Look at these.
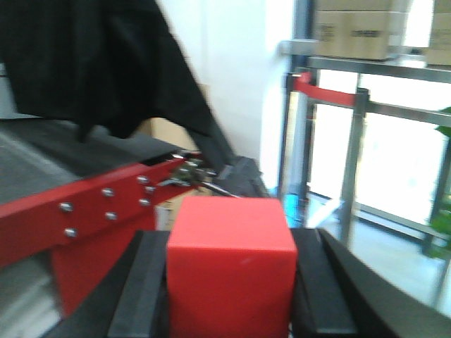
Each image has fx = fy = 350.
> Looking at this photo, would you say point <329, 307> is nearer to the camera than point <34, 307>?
Yep.
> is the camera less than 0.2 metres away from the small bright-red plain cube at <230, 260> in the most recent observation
Yep.
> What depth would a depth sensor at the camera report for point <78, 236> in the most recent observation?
Roughly 0.69 metres.
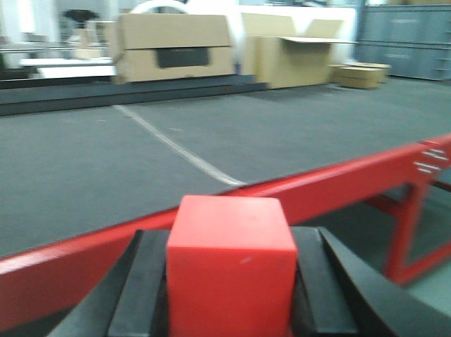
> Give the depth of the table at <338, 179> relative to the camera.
Roughly 0.78 metres.
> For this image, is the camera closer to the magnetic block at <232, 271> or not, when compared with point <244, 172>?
Yep.
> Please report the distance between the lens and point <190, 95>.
Roughly 1.81 metres.
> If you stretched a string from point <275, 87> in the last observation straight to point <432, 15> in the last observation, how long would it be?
Roughly 1.20 metres.
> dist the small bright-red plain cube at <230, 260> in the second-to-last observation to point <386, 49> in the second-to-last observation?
Roughly 1.30 metres.
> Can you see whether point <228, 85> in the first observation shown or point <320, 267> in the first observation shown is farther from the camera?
Point <228, 85> in the first observation shown.
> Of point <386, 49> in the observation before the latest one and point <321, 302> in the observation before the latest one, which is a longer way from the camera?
Point <386, 49> in the observation before the latest one.
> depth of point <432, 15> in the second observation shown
Roughly 2.31 metres.
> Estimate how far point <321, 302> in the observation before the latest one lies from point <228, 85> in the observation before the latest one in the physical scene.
Roughly 1.93 metres.
